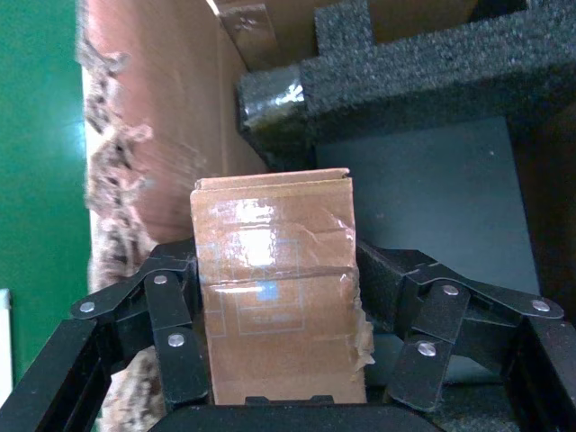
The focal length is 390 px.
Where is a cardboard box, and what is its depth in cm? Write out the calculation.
Position in the image: (289, 330)
Edge pixels: (205, 300), (357, 281)
Size in the image = sqrt((357 - 205)^2 + (300 - 281)^2) = 153 px
Real size ≈ 5.6 cm
Distance = focal length * real size / size in the image = 390 * 5.6 / 153 = 14.3 cm
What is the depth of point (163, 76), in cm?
20.8
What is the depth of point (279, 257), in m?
0.141
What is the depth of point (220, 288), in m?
0.143
